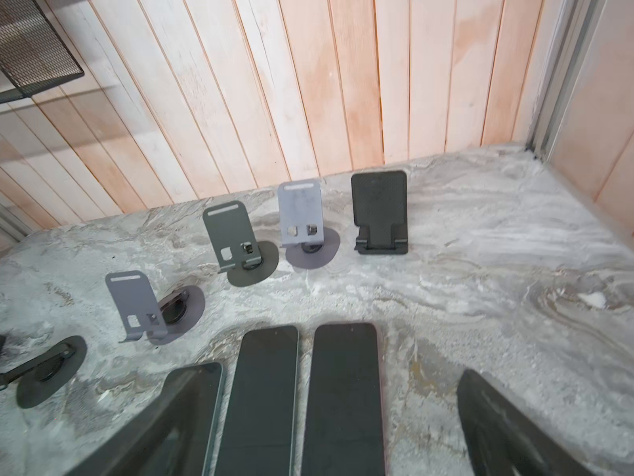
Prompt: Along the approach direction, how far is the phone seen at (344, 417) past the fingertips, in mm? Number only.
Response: 88

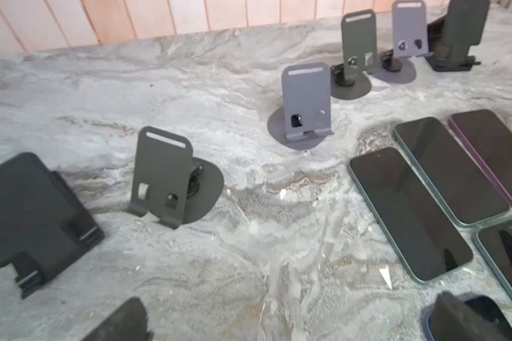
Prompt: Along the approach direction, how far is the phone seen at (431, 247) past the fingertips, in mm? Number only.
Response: 156

